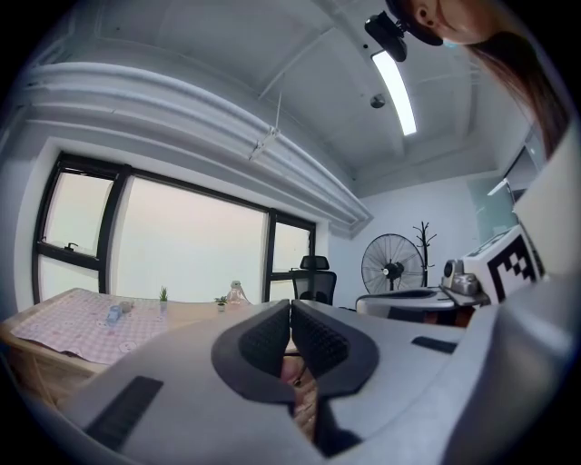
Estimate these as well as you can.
The spot at pixel x=393, y=270 appears at a camera distance of 1.21 m.
Comparing how far the spot at pixel x=171, y=197 and the spot at pixel x=398, y=175 are from the camera, the farther is the spot at pixel x=398, y=175.
From the lens, the spot at pixel x=210, y=170 is about 1.06 m away.
The spot at pixel x=329, y=279 is at a depth of 1.54 m.
The depth of the spot at pixel x=228, y=195 is 1.44 m.
